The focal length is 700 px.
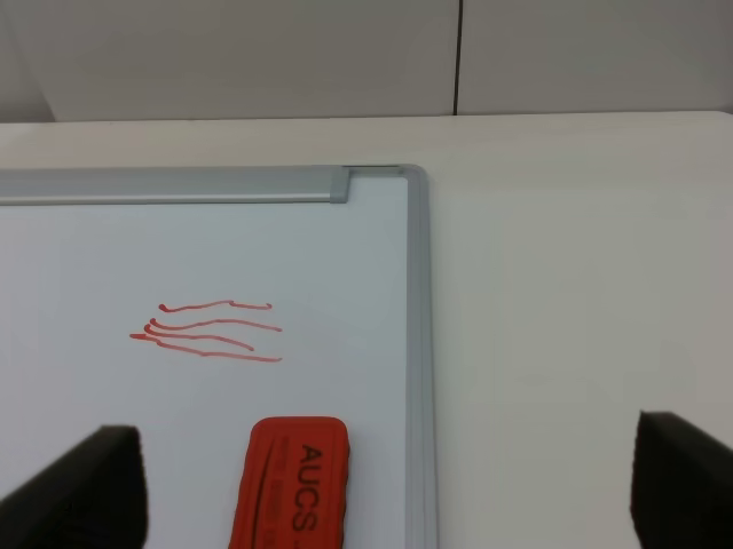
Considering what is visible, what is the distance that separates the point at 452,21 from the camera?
64.1 cm

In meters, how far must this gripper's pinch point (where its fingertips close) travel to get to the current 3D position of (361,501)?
0.30

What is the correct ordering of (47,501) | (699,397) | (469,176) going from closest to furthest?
(47,501) → (699,397) → (469,176)

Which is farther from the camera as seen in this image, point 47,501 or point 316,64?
point 316,64

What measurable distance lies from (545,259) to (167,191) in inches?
12.83

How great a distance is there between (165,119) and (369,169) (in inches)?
9.43

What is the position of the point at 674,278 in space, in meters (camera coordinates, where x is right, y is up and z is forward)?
(0.229, -0.002, 0.528)

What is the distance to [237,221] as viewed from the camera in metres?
0.58

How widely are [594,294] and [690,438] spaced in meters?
0.43

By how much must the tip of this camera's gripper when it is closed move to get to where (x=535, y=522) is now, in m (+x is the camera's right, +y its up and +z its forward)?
(0.092, -0.110, 0.279)

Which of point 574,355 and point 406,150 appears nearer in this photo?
point 574,355

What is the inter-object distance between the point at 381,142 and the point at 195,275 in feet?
0.78

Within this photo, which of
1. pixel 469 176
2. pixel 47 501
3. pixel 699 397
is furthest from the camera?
pixel 469 176

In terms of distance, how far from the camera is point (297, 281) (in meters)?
0.53

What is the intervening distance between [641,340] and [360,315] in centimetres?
19.7

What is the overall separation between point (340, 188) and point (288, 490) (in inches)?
11.69

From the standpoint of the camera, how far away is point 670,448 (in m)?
0.10

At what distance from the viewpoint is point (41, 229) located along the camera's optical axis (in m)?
0.58

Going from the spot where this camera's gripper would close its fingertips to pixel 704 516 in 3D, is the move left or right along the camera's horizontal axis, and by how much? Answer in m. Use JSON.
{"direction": "right", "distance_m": 0.043}

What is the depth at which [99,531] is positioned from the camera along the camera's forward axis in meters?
0.10

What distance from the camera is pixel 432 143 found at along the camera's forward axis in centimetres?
66.9

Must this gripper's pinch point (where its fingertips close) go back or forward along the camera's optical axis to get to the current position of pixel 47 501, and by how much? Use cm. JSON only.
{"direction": "back", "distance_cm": 2.9}

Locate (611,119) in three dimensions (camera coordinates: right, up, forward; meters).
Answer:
(0.234, 0.153, 0.682)

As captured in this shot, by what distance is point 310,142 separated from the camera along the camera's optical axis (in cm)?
67.9

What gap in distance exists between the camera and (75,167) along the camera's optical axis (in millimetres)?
662

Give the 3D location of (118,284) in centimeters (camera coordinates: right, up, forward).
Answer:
(-19.2, -0.6, 53.7)
